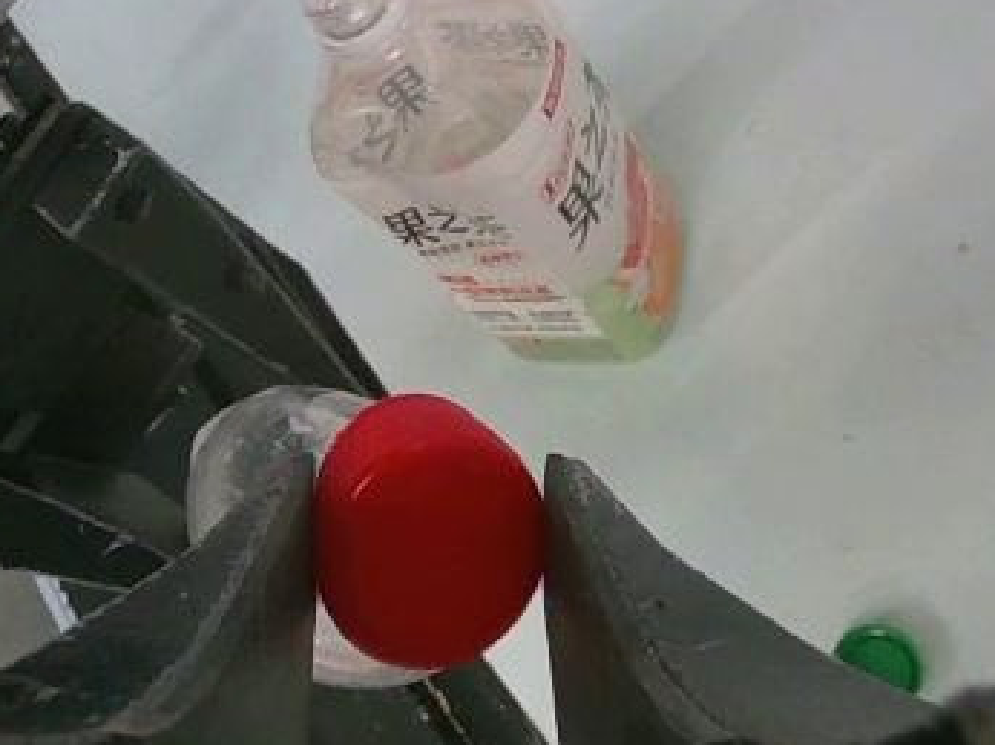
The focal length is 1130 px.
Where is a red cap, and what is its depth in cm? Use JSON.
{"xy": [424, 499], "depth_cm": 13.5}
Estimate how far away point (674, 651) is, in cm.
8.2
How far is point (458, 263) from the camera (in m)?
0.390
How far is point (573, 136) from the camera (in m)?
0.350
